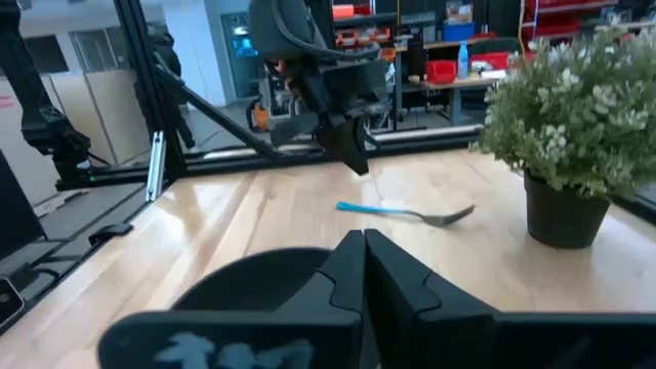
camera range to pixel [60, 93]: 2.891 m
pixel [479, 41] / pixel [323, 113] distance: 2.469 m
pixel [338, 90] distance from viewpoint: 0.375 m
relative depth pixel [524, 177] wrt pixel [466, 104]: -2.253 m
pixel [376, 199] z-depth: 0.522 m
